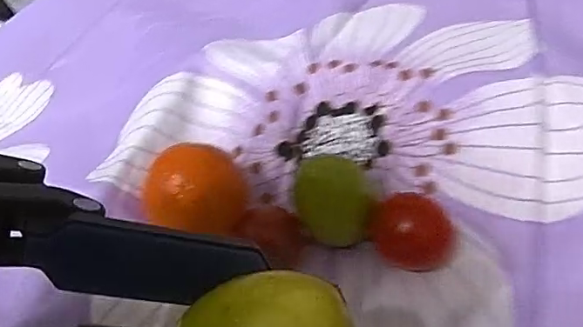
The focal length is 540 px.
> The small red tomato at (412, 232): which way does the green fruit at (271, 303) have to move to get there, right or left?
right
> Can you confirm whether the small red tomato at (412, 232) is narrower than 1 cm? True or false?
False.
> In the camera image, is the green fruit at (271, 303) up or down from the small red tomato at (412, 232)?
down
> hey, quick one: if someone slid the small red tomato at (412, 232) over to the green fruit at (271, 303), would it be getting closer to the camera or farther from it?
closer
